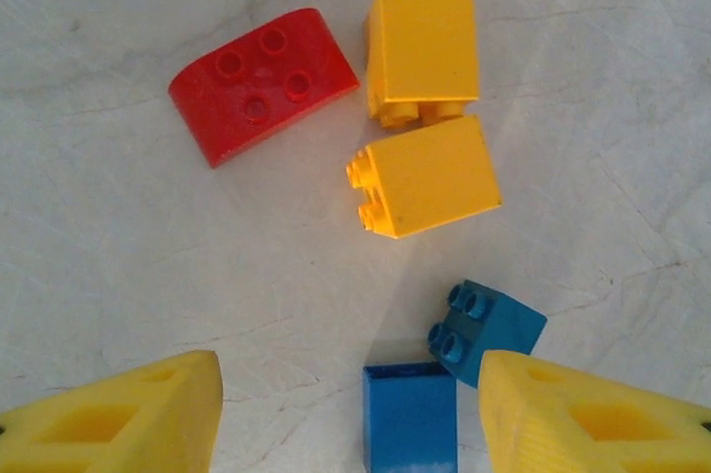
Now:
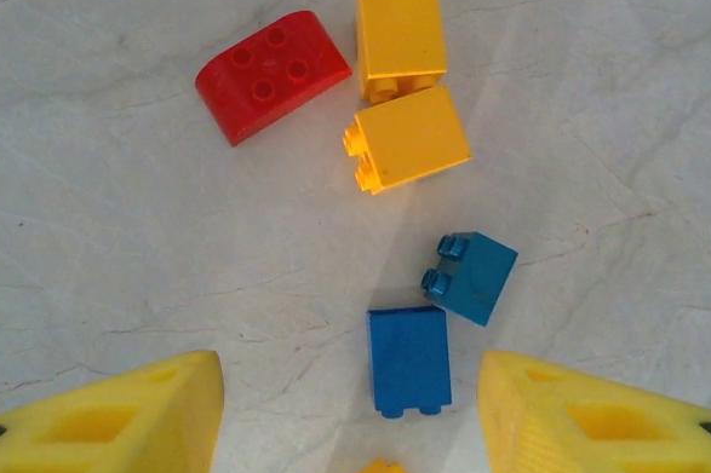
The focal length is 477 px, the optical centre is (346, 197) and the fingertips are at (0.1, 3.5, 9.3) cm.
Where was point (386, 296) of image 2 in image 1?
[386, 350]
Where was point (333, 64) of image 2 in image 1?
[340, 77]
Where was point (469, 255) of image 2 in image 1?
[492, 319]
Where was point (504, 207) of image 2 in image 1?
[524, 251]
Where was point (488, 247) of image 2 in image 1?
[515, 311]
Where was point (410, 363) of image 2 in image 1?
[412, 428]
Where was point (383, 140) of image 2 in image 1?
[400, 181]
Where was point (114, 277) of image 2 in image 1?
[61, 322]
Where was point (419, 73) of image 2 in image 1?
[446, 99]
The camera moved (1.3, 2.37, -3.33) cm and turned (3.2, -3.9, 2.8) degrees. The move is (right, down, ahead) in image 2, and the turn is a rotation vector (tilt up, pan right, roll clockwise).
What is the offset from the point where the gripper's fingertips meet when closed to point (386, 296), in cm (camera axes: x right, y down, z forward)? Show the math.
Match in image 1: (386, 350)
Lens distortion: small
Corrected for the turn = (386, 350) rotated by (-3.2, 3.9, -2.8) degrees = (428, 378)
Parallax in y = 378 - 296 = 82 px
Pixels from centre = 378 - 197 = 181 px
Depth = (focal length × move down - pixels from centre × move ahead) / parallax = (477 × 2.37 - 181 × (-3.33)) / 82 = (1130.49 - (-602.73)) / 82 = 1733.22 / 82 = 21.1 cm
Right of the camera = (x - centre x) × depth / focal length = (386 - 346) × 21.1 / 477 = 1.8 cm
Down from the camera = (y - centre y) × depth / focal length = (296 - 197) × 21.1 / 477 = 4.4 cm
From the fingertips = (right, down, depth) - fingertips = (1.8, 4.4, 21.1) - (0.1, 3.5, 9.3) = (1.7, 0.9, 11.8) cm
Is that point where the fingertips would close? no
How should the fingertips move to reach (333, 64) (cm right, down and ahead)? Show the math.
Match in image 1: (340, 77)
Lens distortion: small
Corrected for the turn = (340, 77) rotated by (-3.2, 3.9, -2.8) degrees = (367, 104)
Parallax in y = 104 - 64 = 40 px
Pixels from centre = 104 - 197 = -93 px
Depth = (focal length × move down - pixels from centre × move ahead) / parallax = (477 × 2.37 - (-93) × (-3.33)) / 40 = (1130.49 - 309.69) / 40 = 820.8 / 40 = 20.5 cm
Right of the camera = (x - centre x) × depth / focal length = (333 - 346) × 20.5 / 477 = -0.6 cm
Down from the camera = (y - centre y) × depth / focal length = (64 - 197) × 20.5 / 477 = -5.7 cm
From the fingertips = (right, down, depth) - fingertips = (-0.6, -5.7, 20.5) - (0.1, 3.5, 9.3) = (-0.7, -9.2, 11.2) cm
Is that point where the fingertips would close? no
